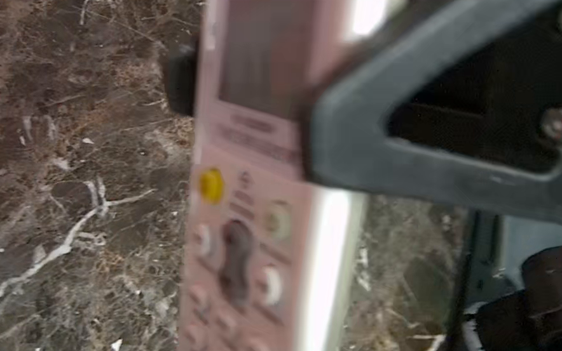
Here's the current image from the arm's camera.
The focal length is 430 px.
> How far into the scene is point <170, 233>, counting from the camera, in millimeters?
Depth: 361mm.
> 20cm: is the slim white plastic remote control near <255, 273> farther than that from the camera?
No
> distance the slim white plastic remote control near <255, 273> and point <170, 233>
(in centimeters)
28.7cm or so.
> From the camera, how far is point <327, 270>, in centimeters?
Maybe 8.2cm.
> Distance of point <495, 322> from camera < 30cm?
No
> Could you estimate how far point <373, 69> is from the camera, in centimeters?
I'd say 6.9cm.
